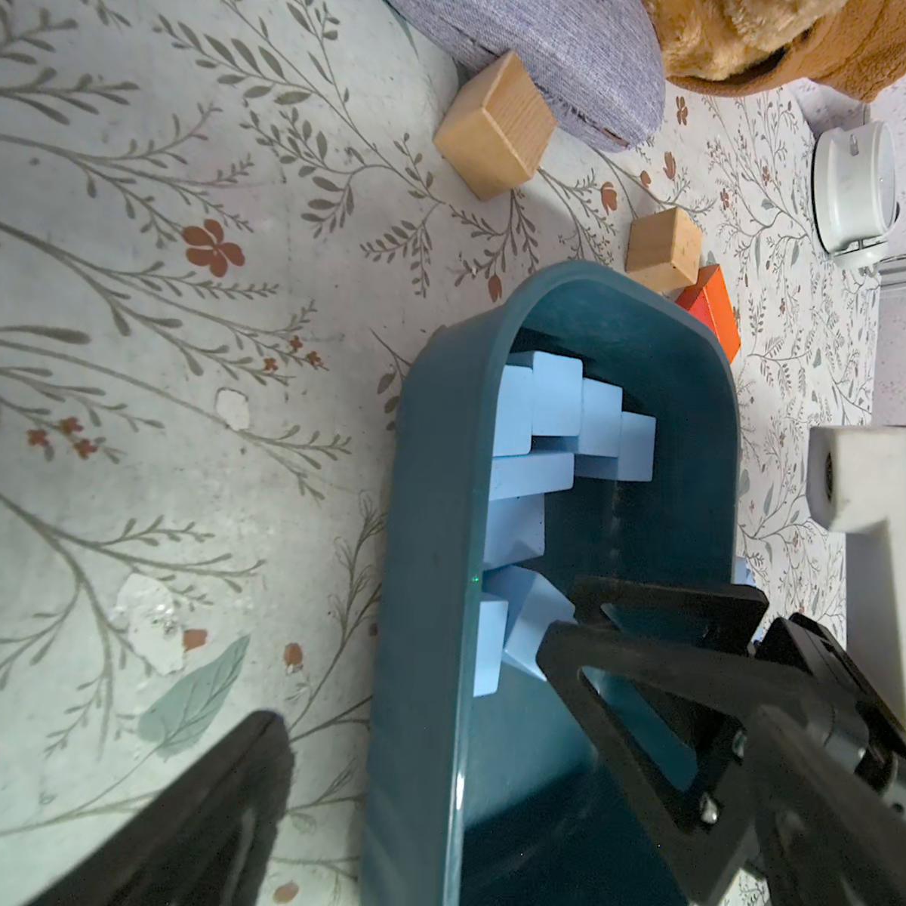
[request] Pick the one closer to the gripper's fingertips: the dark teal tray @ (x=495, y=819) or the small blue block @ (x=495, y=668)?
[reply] The small blue block.
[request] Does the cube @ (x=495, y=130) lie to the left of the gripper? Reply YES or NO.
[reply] YES.
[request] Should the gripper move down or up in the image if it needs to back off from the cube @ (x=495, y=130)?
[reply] Down.
